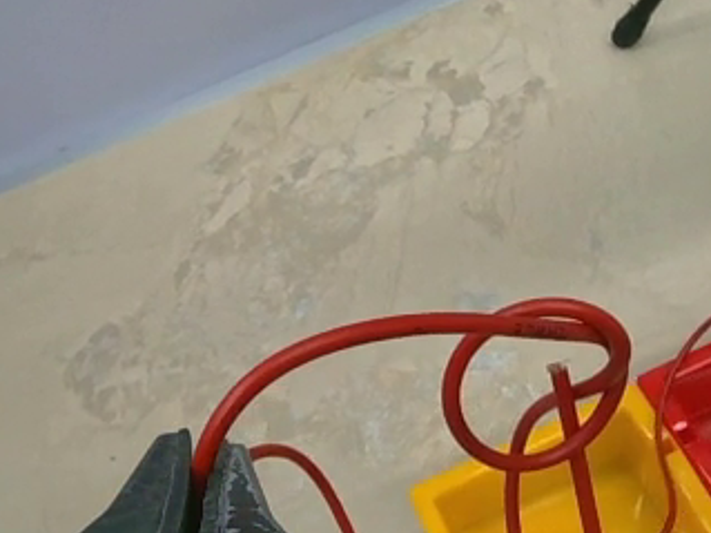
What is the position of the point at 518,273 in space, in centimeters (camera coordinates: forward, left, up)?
(55.5, -9.9, -0.5)

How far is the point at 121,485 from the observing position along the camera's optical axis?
54.9 cm

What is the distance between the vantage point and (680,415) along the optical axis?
413 millimetres

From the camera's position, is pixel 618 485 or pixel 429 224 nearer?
pixel 618 485

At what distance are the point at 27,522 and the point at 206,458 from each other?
1.614ft

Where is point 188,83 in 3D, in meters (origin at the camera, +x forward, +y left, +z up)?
(0.702, 0.136, 0.148)

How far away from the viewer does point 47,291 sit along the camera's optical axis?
2.102 feet

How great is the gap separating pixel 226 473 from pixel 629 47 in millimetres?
565

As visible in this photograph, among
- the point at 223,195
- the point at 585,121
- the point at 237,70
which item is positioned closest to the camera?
the point at 585,121

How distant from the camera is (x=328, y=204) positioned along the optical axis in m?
0.615

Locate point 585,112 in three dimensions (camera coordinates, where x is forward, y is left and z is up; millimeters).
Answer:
(600, -150, 101)

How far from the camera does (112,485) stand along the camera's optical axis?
1.805 feet

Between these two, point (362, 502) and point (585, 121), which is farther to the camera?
point (585, 121)

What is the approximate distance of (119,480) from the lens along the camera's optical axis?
550mm

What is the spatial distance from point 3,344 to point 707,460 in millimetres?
478

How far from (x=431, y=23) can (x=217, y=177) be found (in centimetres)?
19.8

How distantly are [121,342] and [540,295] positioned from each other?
0.285 metres

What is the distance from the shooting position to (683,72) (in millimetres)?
596

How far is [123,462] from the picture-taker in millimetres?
556

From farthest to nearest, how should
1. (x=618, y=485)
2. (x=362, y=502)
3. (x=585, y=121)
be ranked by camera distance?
(x=585, y=121)
(x=362, y=502)
(x=618, y=485)

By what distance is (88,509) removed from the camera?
0.545 meters

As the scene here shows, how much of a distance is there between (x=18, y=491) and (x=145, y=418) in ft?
0.337
